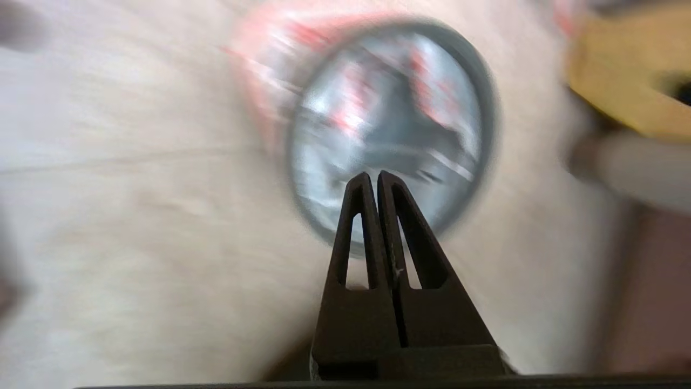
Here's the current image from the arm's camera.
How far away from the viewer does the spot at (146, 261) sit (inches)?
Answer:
roughly 22.8 in
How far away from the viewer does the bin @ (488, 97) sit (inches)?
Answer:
roughly 15.4 in
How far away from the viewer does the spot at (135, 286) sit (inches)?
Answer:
roughly 23.1 in
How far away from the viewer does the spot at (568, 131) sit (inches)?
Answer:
roughly 33.7 in
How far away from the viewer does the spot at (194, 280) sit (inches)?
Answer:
roughly 24.4 in
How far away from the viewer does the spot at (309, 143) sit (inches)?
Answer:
roughly 13.6 in
